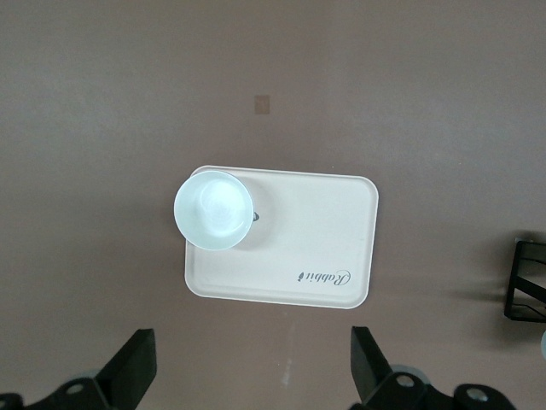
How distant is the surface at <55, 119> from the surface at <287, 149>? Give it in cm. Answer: About 38.7 centimeters
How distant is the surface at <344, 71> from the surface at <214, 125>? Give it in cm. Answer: About 22.0 centimeters
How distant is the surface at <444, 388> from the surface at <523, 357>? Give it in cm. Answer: About 14.1 centimeters
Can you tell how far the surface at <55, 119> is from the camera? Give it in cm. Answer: About 54.0 centimeters
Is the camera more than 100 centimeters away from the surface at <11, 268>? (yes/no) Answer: No
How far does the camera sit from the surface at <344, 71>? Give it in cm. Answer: About 50.9 centimeters
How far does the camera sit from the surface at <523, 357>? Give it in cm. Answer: About 55.4 centimeters
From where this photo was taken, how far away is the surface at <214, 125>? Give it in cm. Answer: About 52.9 centimeters
